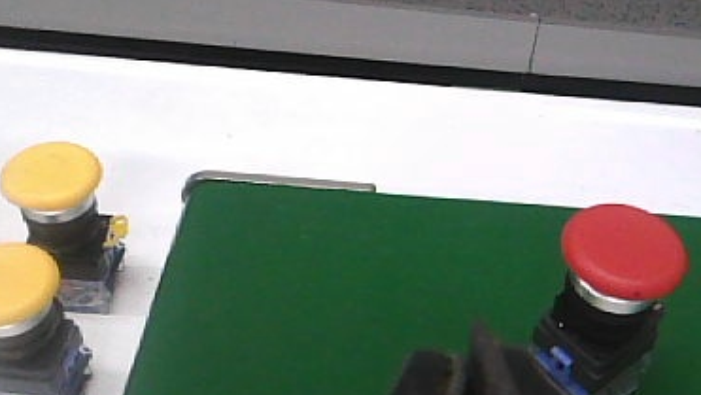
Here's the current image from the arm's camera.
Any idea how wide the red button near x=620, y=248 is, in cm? About 3.9 centimeters, judging by the image.
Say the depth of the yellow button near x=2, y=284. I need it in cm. Maybe 33.3 centimeters.
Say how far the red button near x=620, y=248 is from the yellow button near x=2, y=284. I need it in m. My estimate is 0.217 meters.
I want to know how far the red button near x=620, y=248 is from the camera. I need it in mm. The camera is 283 millimeters from the red button near x=620, y=248.
